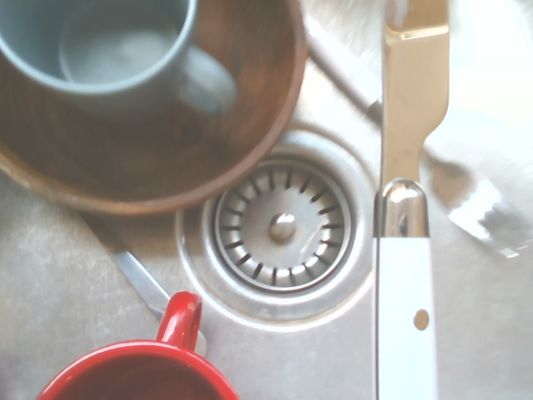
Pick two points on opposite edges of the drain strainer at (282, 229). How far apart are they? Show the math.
True span ≈ 7.8 cm
Endpoints: (231, 270), (338, 186)
Span in pixels = sqrt((338 - 231)^2 + (270 - 186)^2) = 136 px
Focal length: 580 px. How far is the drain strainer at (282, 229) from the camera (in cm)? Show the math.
Distance from the camera = focal length * true span / span in pixels = 580 * 7.8 / 136 = 33.3 cm
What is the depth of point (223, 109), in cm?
27.6
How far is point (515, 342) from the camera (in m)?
0.317
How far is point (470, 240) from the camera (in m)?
0.326
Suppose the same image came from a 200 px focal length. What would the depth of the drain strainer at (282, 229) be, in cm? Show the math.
Distance from the camera = focal length * true span / span in pixels = 200 * 7.8 / 136 = 11.5 cm
